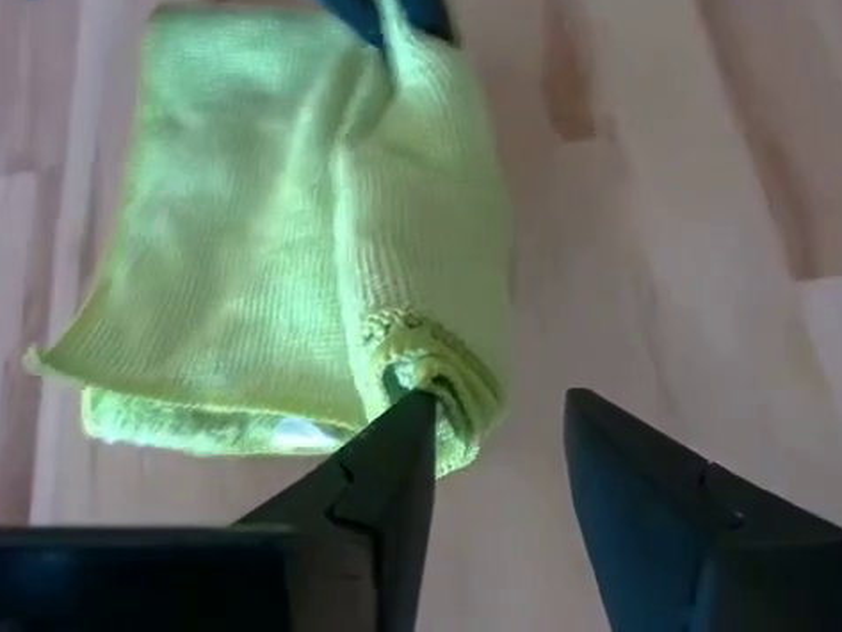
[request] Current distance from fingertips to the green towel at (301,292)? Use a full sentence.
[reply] The separation between the fingertips and the green towel measures 79 mm.
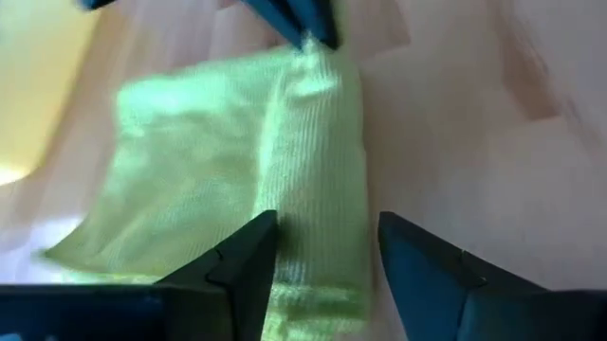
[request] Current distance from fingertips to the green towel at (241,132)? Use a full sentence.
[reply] The separation between the fingertips and the green towel measures 82 mm.
